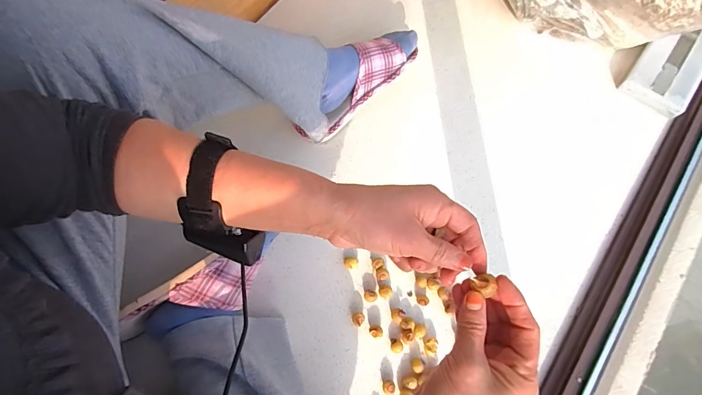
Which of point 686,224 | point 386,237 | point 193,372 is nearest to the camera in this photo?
point 386,237

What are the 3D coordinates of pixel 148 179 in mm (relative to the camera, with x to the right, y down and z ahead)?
(-157, -14, 294)

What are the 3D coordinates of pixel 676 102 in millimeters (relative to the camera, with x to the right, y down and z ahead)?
(553, -162, 647)

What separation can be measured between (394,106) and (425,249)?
419 millimetres

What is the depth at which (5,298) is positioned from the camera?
19.7 cm

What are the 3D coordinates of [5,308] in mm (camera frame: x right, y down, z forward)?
(-178, 57, 196)

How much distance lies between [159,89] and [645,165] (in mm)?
741

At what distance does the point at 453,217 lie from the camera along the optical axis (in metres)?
0.308

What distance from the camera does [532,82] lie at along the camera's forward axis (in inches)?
28.18

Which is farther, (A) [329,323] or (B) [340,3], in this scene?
(B) [340,3]

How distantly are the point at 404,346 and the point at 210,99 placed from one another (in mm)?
423

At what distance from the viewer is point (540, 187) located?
665 mm

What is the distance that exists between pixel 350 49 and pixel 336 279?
0.368 metres

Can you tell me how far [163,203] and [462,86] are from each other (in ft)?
1.846

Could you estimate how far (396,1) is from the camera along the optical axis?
762 mm

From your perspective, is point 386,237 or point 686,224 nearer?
point 386,237

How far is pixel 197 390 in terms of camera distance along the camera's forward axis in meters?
0.454

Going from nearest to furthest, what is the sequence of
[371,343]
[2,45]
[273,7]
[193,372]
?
[2,45] → [193,372] → [371,343] → [273,7]

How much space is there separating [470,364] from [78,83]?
1.343ft

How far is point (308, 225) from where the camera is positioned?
30.1 cm

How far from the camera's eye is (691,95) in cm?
64.6

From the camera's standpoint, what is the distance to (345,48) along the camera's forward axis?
0.617m

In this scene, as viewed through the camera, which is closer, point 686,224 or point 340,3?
point 686,224
